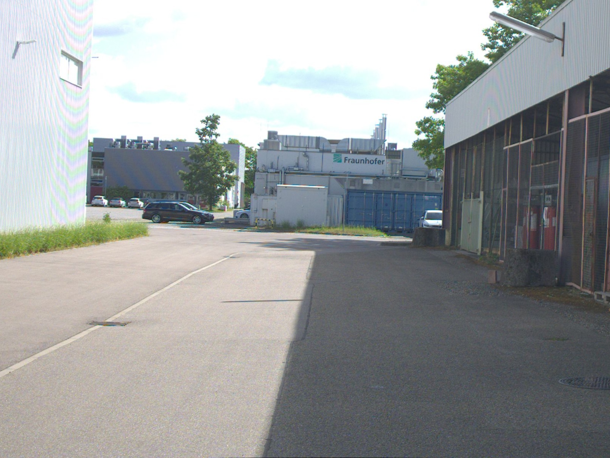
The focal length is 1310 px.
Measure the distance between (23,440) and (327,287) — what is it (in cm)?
1616

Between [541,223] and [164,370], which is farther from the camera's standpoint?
[541,223]

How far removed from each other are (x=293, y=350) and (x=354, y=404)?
11.5ft

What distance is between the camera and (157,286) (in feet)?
78.9

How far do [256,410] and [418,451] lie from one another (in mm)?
1846

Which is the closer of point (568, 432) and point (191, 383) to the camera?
point (568, 432)

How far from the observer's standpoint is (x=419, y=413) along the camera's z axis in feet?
31.3

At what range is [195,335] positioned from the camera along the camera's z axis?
15.5m

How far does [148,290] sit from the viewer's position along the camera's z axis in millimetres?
22912

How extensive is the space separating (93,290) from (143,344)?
8092mm

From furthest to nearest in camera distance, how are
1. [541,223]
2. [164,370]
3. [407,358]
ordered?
1. [541,223]
2. [407,358]
3. [164,370]

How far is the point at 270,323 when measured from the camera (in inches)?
671

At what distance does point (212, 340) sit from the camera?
14.9m

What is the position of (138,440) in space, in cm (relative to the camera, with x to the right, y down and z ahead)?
(-106, 134, 838)

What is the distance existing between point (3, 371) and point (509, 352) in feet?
17.3

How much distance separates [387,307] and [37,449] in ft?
39.0

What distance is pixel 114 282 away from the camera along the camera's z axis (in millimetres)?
24249

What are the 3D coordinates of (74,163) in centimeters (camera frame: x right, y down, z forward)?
(-843, -238, 4794)

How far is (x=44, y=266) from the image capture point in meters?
27.1

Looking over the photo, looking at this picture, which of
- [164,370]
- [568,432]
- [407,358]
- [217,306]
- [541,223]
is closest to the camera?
[568,432]

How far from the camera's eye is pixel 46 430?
889 centimetres

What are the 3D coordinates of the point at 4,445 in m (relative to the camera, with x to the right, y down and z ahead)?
(-1.89, 1.35, 8.26)

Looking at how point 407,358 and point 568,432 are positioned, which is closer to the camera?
point 568,432
